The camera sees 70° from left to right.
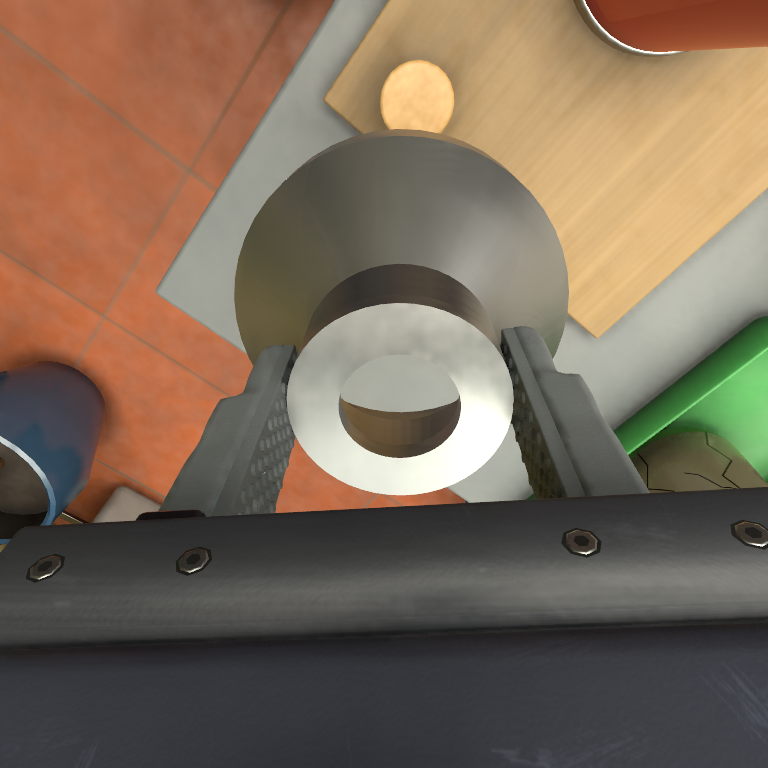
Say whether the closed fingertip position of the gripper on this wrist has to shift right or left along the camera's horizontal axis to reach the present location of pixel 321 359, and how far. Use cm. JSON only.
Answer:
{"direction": "left", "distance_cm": 2.0}

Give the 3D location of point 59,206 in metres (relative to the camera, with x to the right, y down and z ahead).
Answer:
(-0.660, -0.361, 1.106)

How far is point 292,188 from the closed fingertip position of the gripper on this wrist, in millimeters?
66

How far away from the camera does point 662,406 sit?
0.42 meters

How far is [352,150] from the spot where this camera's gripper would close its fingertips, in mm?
68

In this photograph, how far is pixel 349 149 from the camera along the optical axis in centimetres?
16.8

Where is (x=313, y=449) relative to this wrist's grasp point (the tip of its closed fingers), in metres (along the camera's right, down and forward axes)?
(-0.024, 0.024, -0.013)

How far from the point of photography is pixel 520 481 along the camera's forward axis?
483 mm

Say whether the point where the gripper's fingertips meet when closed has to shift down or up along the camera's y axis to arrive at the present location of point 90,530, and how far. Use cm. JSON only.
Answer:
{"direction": "down", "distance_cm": 2.7}

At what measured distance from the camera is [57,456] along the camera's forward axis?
1083 mm

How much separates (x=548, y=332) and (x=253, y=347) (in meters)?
0.10

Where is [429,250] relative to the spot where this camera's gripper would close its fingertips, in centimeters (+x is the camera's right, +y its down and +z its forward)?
(0.8, -3.3, -0.7)

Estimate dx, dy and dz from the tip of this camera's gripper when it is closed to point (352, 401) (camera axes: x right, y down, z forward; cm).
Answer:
(-3.1, 2.0, 28.2)

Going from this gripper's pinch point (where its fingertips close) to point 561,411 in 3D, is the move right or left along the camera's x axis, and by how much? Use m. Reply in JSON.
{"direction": "right", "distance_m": 0.033}

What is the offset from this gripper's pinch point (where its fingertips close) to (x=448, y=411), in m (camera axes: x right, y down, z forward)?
(0.017, 0.015, 0.017)

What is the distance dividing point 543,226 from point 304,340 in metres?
0.09

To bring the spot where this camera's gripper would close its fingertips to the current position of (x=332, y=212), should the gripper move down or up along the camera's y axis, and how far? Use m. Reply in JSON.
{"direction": "up", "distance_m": 0.046}

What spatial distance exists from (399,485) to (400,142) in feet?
0.34

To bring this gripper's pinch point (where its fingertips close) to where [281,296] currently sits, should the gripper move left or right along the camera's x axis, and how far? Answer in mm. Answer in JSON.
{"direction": "left", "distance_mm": 37}

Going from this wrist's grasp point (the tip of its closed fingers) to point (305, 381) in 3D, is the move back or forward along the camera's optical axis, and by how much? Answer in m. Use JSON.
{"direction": "back", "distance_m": 0.024}
